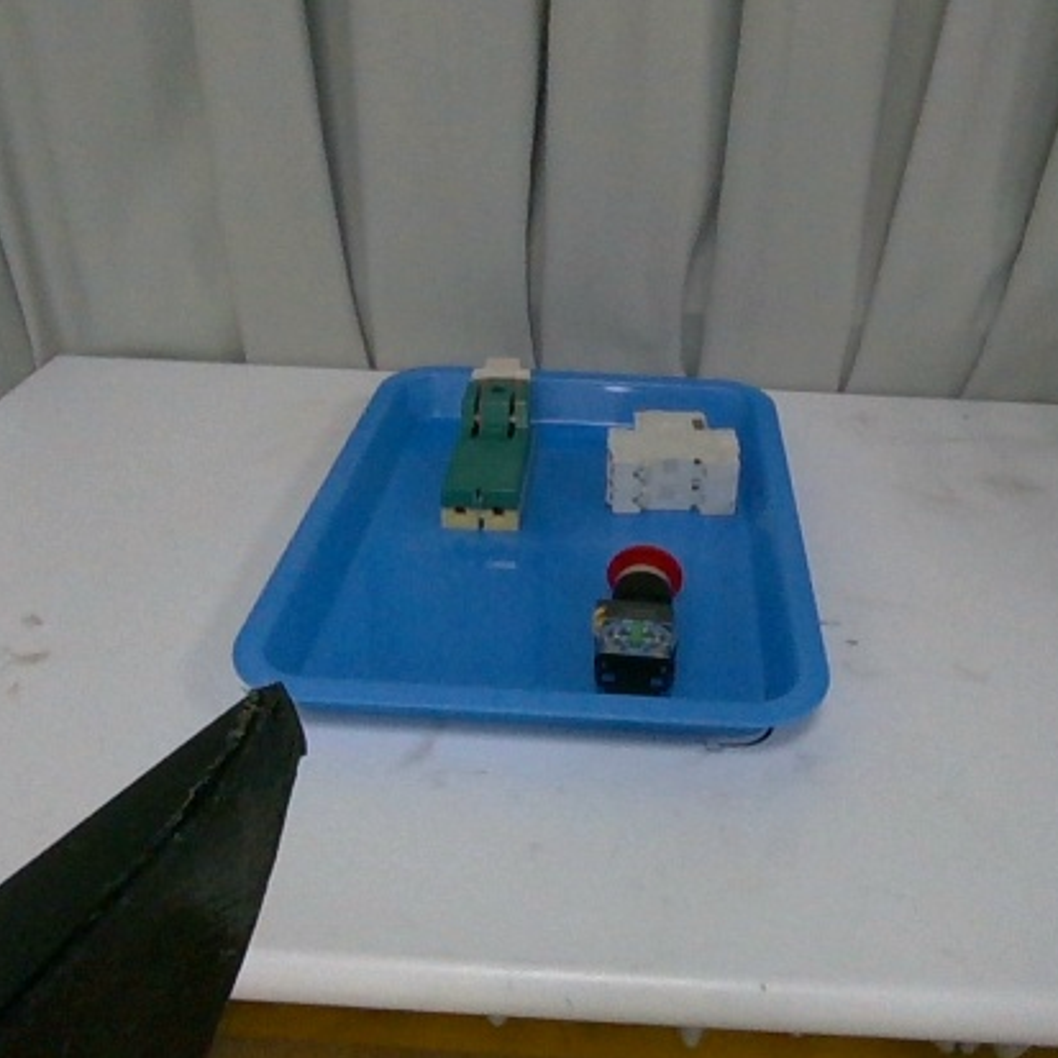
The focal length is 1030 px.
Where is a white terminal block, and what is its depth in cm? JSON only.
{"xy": [675, 462], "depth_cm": 58.8}
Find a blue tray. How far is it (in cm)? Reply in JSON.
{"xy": [403, 616], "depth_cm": 52.1}
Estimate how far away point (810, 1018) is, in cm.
35.4
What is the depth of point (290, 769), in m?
0.10
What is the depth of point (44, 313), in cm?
73.8
